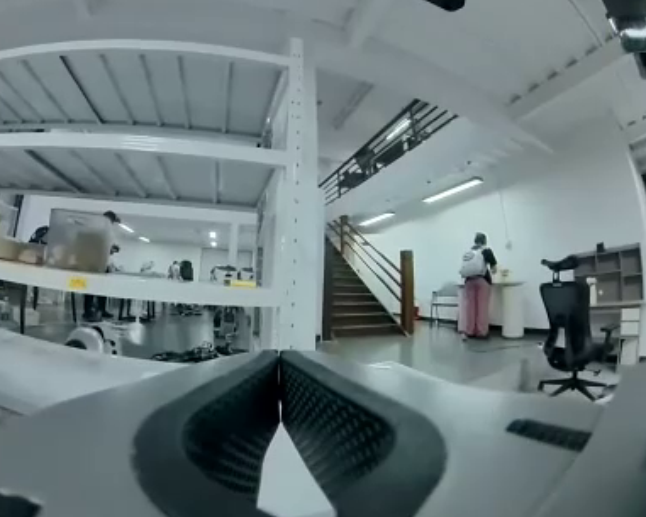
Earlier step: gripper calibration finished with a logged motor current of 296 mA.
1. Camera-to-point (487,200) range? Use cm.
approx. 378.5 cm
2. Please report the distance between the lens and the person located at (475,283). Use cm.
approx. 330.9 cm
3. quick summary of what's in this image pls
A wide-angle gripper view of a bright workshop or office space, with white metal shelving on the left, a staircase in the middle, and a person standing near a white table on the right.
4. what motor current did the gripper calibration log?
296 mA
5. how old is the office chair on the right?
Can't tell from the photo.
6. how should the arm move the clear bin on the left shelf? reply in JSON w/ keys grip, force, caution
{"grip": "opposite sides or rim", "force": "moderate", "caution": "keep it level and clear the shelf above when pulling it out"}
